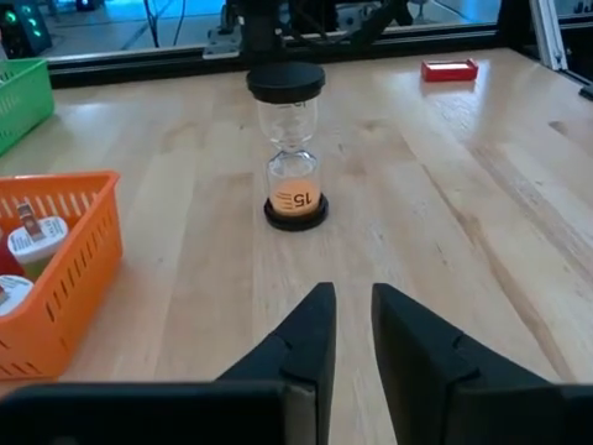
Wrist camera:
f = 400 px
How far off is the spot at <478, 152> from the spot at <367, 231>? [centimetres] 14.6
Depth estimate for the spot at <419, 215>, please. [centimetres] 27.3
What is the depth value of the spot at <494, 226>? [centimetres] 25.7
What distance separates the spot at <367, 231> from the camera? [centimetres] 26.4
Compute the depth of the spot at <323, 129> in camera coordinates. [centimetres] 39.4
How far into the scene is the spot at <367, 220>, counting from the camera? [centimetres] 27.3
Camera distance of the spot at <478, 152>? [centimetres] 33.5
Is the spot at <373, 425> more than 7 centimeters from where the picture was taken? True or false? true
